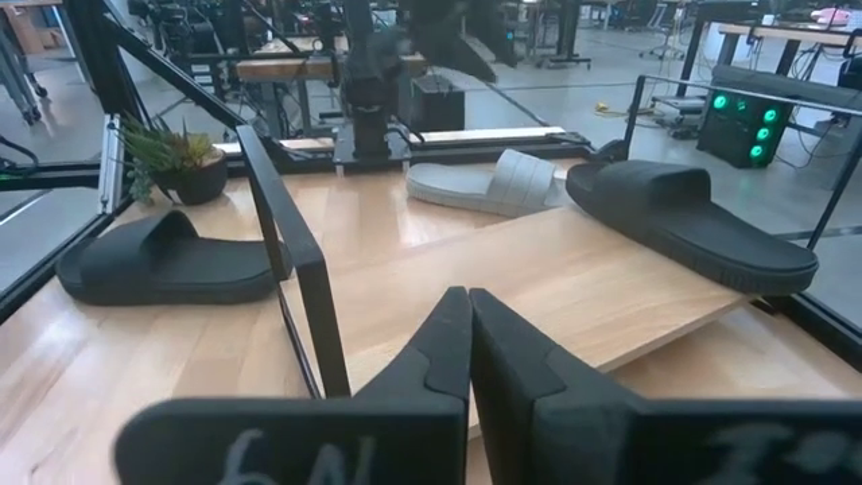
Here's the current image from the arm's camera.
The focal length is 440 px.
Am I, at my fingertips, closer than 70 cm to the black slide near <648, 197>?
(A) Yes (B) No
A
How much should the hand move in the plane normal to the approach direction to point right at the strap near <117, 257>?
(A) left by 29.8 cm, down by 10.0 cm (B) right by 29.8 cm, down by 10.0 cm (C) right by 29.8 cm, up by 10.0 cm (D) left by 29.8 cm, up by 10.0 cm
A
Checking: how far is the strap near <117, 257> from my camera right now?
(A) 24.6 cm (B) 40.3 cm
B
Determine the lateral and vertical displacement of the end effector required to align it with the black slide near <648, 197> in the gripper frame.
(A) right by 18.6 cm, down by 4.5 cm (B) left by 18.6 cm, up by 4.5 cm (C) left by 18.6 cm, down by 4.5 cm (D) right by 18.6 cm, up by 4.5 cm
A
